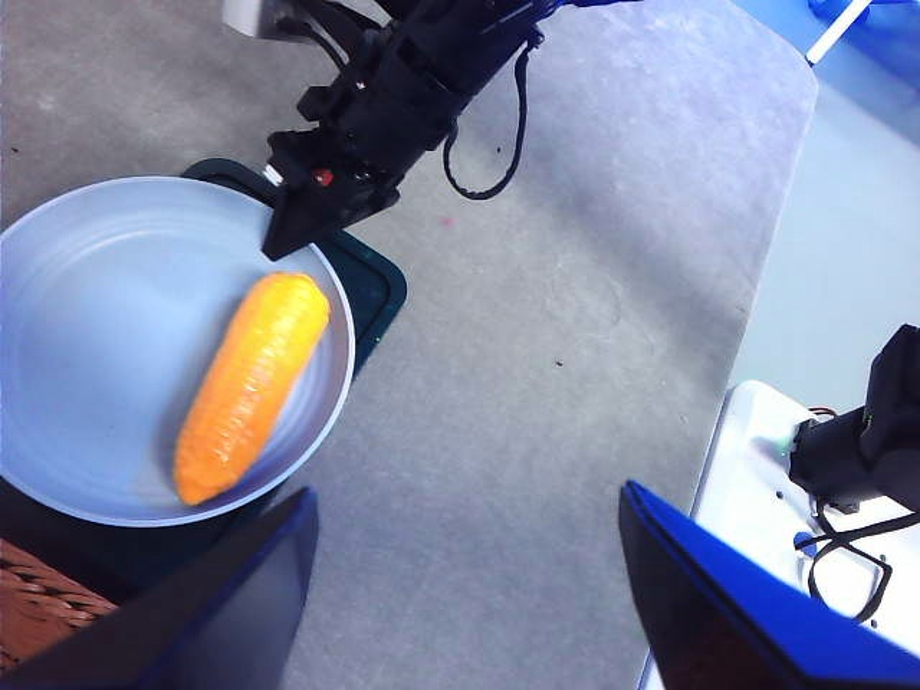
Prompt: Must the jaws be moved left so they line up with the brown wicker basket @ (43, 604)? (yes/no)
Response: yes

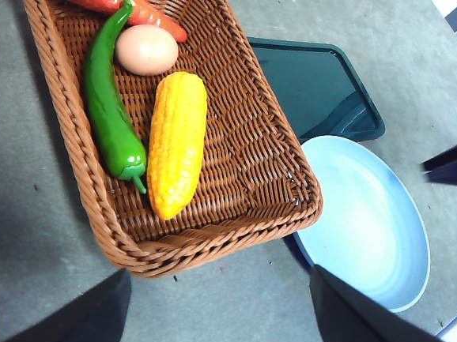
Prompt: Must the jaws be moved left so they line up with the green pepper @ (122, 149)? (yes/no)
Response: yes

